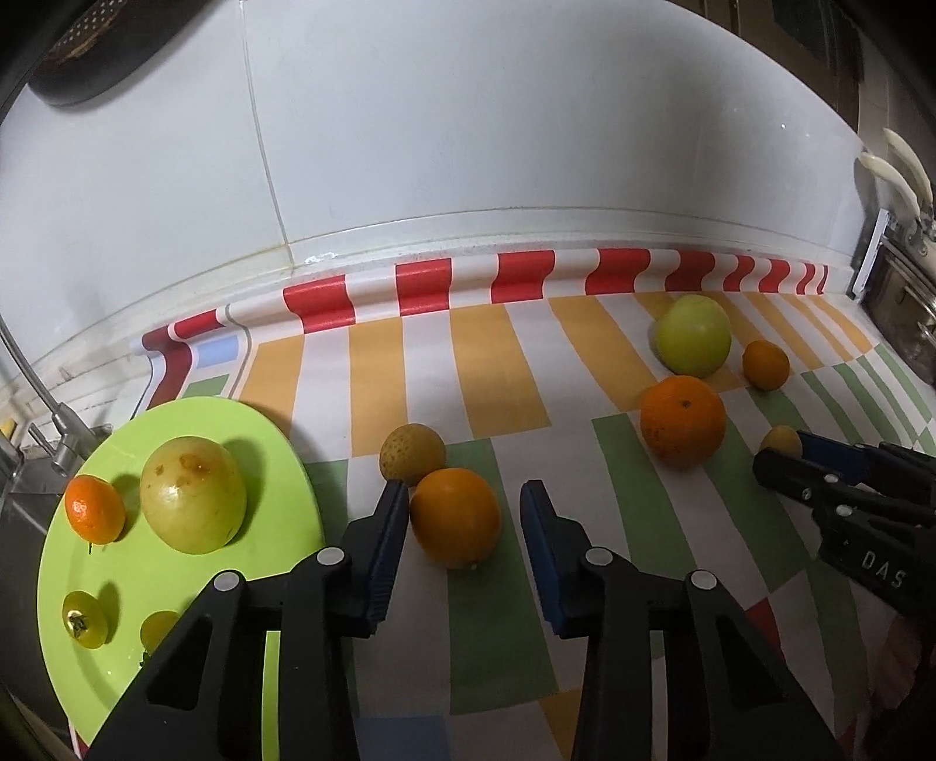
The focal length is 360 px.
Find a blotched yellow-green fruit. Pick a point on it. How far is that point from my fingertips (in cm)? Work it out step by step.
Where the fingertips would meet: at (463, 491), depth ≈ 13.1 cm
Blotched yellow-green fruit: at (414, 450), depth ≈ 14.0 cm
Forward = object depth − fingertip depth = 14.0 − 13.1 = 0.9 cm
Right of the fingertips ≈ -1.9 cm
Down from the fingertips ≈ -1.4 cm
Straight-line distance = √(forward² + right² + down²) = √(0.9² + (-1.9)² + (-1.4)²) = 2.5 cm
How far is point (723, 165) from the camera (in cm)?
19.2
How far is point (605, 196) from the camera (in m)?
0.21
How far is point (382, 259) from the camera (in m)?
0.21
